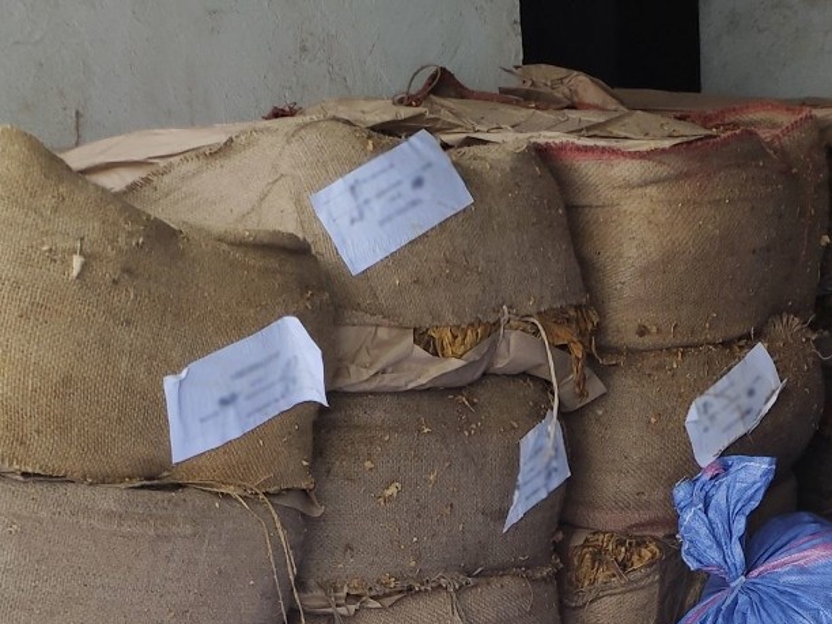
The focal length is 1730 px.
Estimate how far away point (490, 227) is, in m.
3.127
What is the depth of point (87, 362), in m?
2.652
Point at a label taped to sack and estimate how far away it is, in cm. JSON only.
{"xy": [242, 388], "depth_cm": 281.5}
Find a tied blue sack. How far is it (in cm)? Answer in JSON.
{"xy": [787, 589], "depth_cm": 336.3}
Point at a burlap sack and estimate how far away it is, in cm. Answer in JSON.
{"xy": [415, 273], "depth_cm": 305.6}
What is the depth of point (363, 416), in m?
3.076
